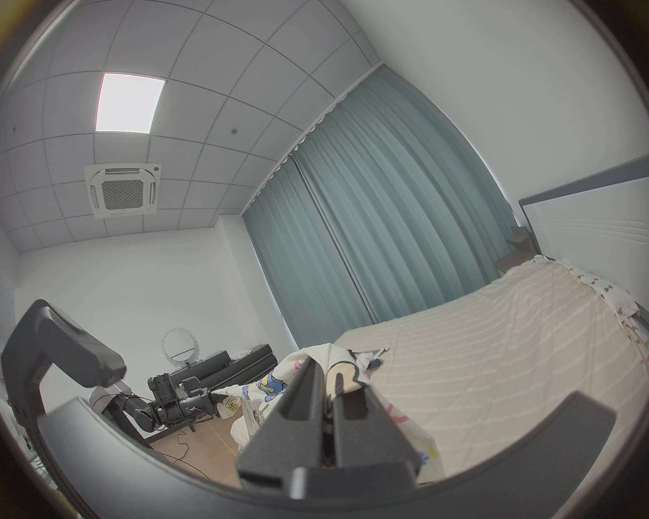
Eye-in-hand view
Q: In this image, is the surface at (x=338, y=311) over 500 centimeters away from the camera? (Y/N)
A: N
Q: Depth to the surface at (x=222, y=348), please.
A: about 237 centimeters
Q: Tell which is farther away: the surface at (x=270, y=322) or the surface at (x=419, y=385).
A: the surface at (x=270, y=322)
Q: How far away does the surface at (x=276, y=191) sit from the point where this was shot?
A: about 264 centimeters
Q: Depth of the surface at (x=183, y=210) from the viewer?
A: about 231 centimeters
